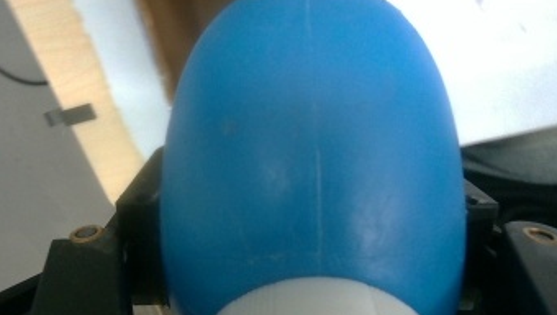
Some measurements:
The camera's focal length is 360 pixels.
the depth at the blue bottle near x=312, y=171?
Around 65 mm.
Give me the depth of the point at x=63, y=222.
Close to 1287 mm.
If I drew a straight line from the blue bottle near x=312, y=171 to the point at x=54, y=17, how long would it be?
Estimated: 440 mm.
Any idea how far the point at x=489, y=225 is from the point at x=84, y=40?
~439 mm
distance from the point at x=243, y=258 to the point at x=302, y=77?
35 mm or so.
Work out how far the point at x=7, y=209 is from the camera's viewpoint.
It's about 1262 mm away.
